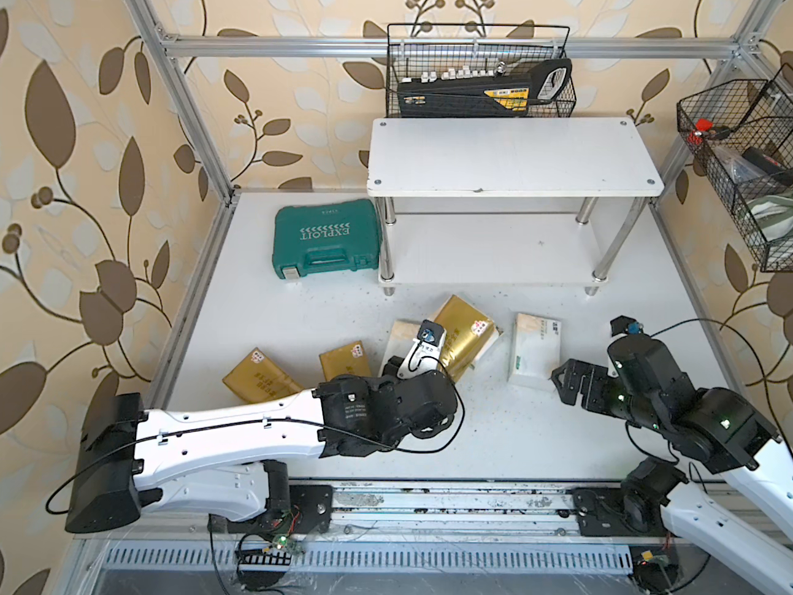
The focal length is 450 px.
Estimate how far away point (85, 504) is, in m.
0.416
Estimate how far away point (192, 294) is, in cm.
108.6
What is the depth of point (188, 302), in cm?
107.1
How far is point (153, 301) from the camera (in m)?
0.957
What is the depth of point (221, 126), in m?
1.112
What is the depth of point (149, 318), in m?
0.944
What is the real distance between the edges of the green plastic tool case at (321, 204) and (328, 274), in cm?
18.0
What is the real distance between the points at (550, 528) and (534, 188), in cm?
56.2
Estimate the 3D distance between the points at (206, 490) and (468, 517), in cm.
43.3
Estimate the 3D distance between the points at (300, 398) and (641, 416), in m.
0.431
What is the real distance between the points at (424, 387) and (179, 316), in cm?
76.8
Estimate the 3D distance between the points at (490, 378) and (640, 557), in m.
0.361
